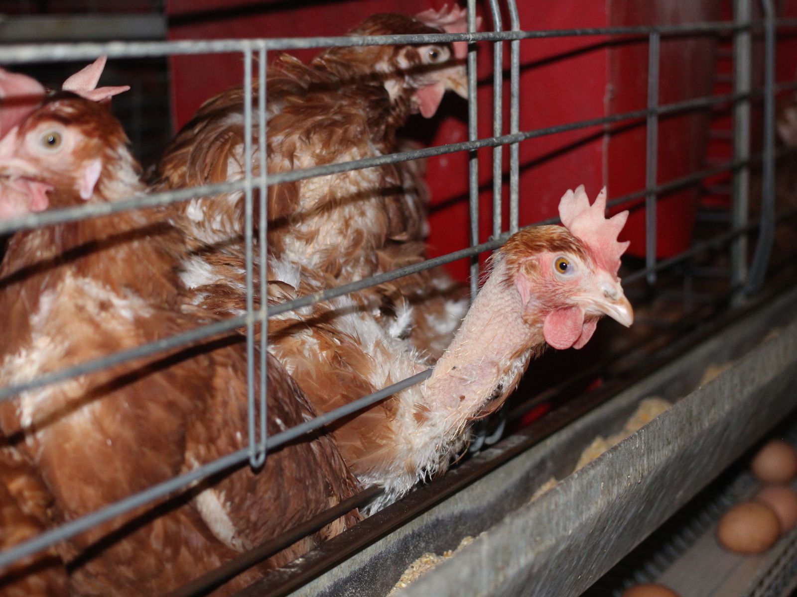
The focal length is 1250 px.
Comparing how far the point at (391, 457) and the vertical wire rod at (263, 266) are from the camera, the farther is the point at (391, 457).
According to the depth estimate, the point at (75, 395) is 82.3 centimeters from the camera.
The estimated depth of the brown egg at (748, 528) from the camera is 116.5 centimeters.
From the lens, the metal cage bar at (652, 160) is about 122.3 centimeters away.
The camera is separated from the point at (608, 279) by 97.3 centimeters.
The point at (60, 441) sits 82.4 centimeters from the camera.
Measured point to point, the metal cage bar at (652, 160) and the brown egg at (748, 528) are 36.3 centimeters apart.
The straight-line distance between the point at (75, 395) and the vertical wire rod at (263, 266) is 15.0 centimeters.
